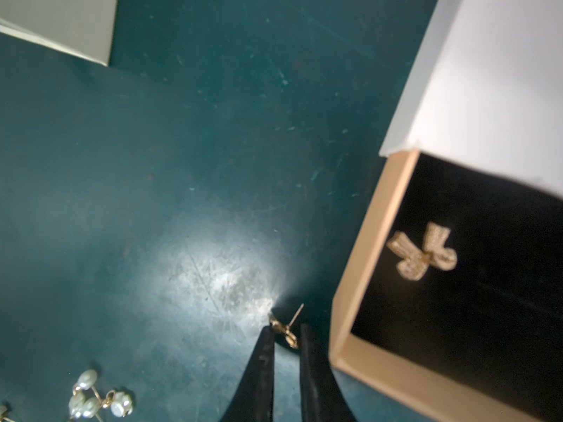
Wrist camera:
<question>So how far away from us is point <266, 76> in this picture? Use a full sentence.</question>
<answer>The estimated depth of point <266, 76> from the camera is 9.3 centimeters.</answer>
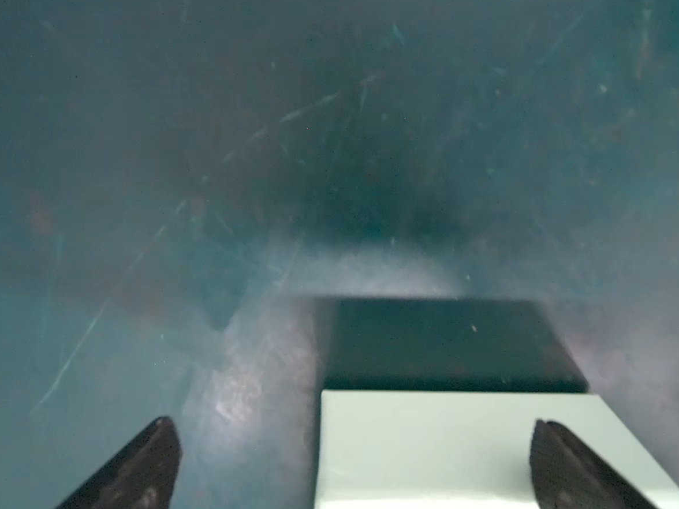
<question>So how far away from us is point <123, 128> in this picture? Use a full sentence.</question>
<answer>The estimated depth of point <123, 128> from the camera is 10.1 centimeters.</answer>
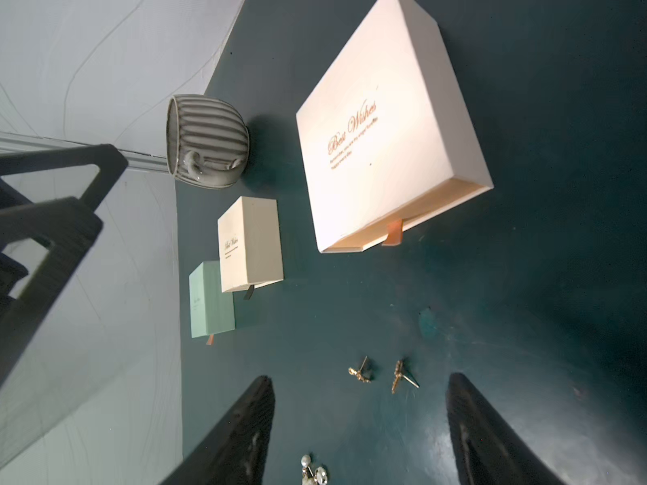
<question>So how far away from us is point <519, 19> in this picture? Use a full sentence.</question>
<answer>The estimated depth of point <519, 19> from the camera is 11.0 centimeters.</answer>
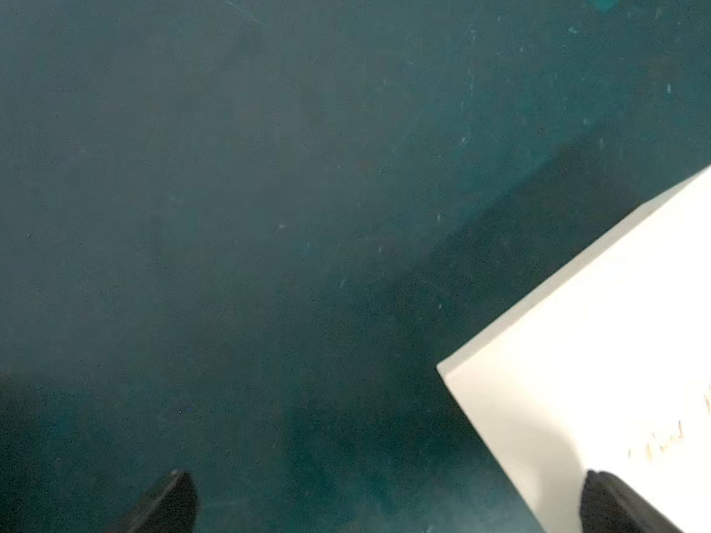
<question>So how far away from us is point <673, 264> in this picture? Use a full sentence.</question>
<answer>The estimated depth of point <673, 264> from the camera is 9.0 centimeters.</answer>
